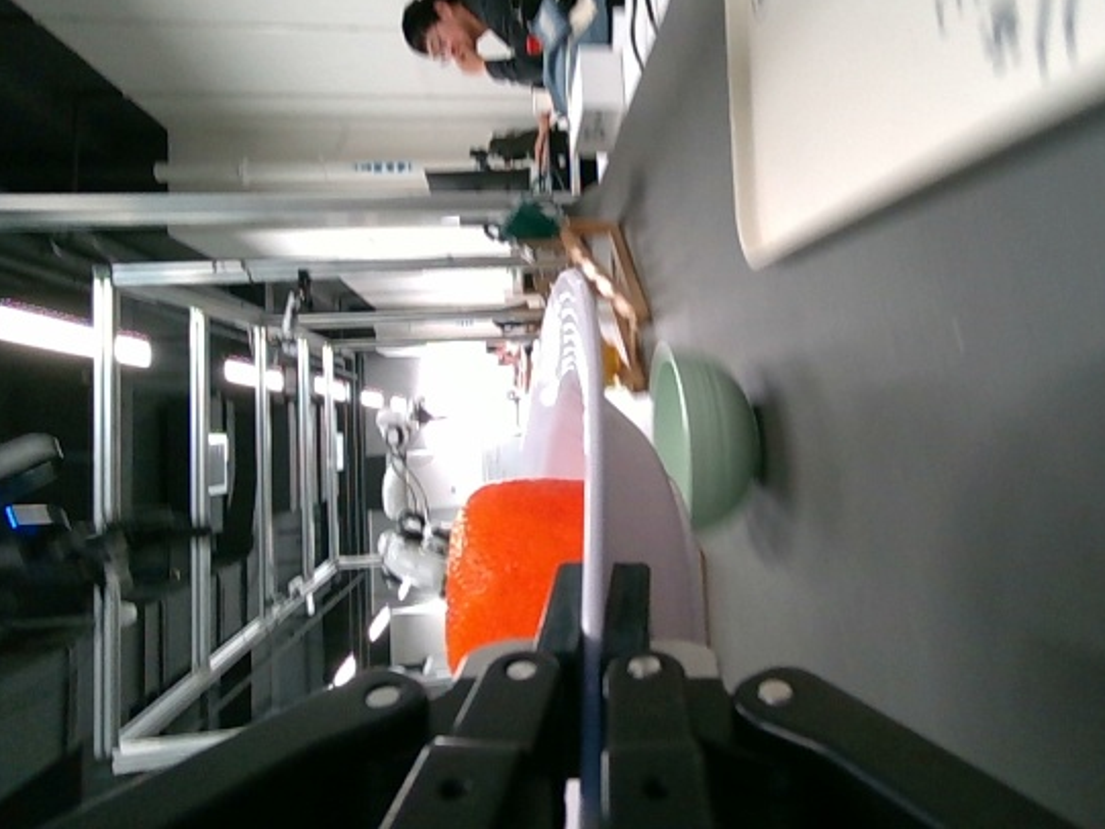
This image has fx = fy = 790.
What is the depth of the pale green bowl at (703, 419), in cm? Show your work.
True size ≈ 11.6 cm
Opposite edges: (667, 345), (737, 502)
Apparent size = √((737 - 667)² + (502 - 345)²) = 172 px
Depth = focal length · true size / apparent size = 790 · 11.6 / 172 = 53.3 cm
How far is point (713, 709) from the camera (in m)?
0.116
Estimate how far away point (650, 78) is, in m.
0.873
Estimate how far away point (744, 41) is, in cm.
51.0
